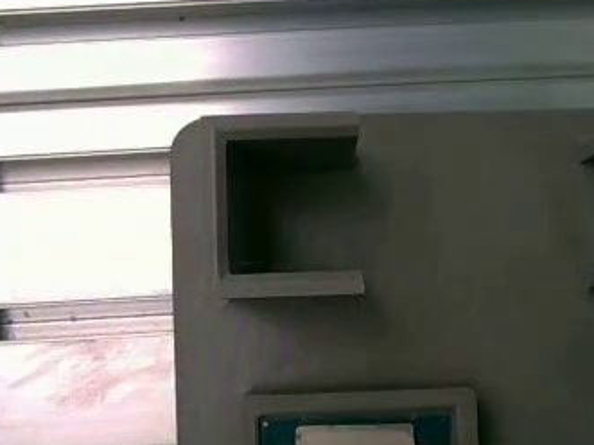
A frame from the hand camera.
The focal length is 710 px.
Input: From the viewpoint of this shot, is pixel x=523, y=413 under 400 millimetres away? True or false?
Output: true
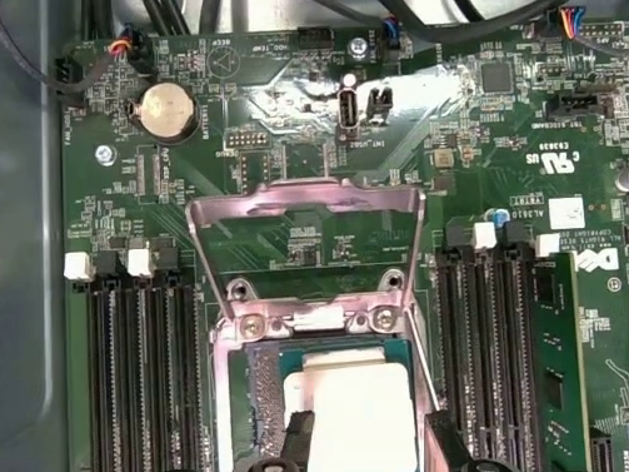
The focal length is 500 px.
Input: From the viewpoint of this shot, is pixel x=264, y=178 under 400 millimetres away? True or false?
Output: true
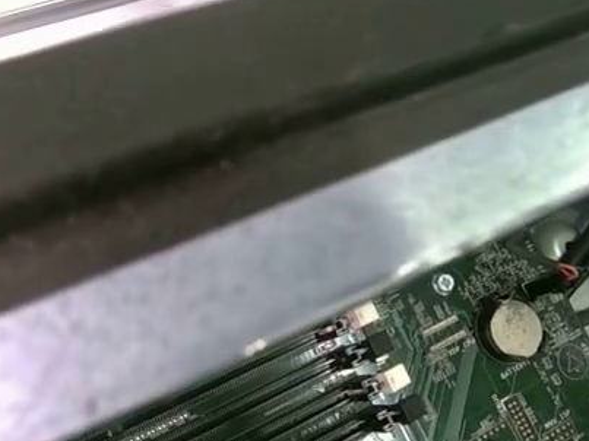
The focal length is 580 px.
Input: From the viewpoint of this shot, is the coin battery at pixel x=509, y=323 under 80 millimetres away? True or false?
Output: false
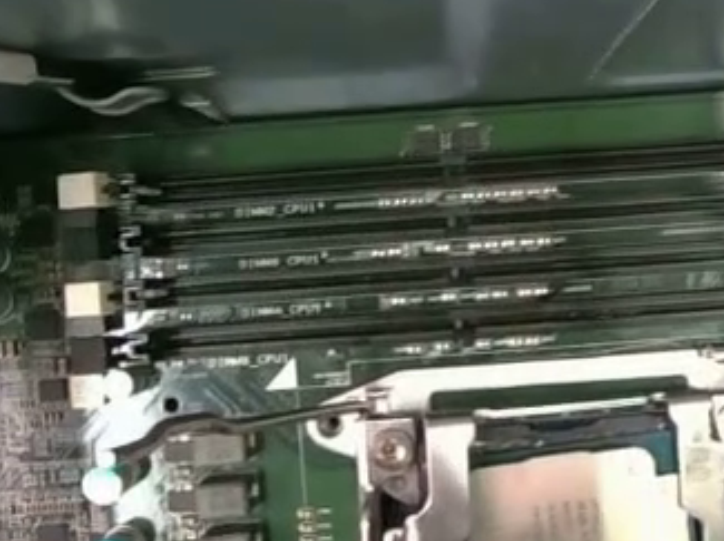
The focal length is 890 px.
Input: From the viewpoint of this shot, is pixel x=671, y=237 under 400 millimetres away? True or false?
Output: true
